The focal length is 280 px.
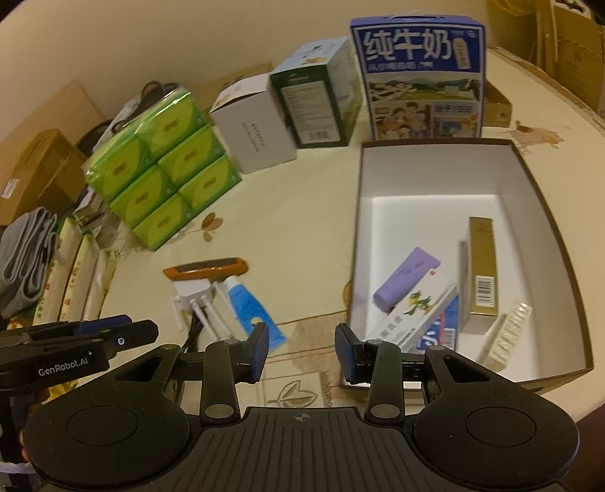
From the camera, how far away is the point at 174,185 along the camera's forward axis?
1.767 feet

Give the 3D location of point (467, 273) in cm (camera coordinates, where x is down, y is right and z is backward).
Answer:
(1.4, 21.9, -32.8)

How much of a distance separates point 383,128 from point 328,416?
1.770 ft

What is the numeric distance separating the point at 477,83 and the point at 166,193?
25.23 inches

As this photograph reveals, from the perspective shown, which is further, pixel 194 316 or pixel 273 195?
pixel 273 195

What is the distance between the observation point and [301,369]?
354 millimetres

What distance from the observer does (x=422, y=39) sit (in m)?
0.315

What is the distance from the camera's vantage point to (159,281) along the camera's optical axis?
0.533 meters

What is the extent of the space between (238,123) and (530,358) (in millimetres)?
653

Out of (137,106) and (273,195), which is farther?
(137,106)

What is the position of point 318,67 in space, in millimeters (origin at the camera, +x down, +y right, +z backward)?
(-373, 33, -450)

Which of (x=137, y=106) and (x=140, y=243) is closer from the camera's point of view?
(x=140, y=243)

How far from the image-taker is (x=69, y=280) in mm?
485

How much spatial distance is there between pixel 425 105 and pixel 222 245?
46.5 cm

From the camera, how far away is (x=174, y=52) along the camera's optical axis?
89.5 centimetres

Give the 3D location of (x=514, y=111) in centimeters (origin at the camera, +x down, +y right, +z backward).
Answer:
(-41.1, 58.0, -52.4)

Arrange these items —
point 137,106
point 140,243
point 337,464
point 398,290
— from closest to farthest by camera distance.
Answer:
1. point 337,464
2. point 398,290
3. point 140,243
4. point 137,106

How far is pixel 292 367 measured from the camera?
359mm

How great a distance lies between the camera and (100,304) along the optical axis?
0.555 meters

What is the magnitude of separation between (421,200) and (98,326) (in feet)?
1.589

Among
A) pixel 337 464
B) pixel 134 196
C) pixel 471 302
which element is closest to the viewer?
pixel 337 464

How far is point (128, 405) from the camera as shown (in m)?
0.052

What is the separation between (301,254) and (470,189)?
0.315 metres
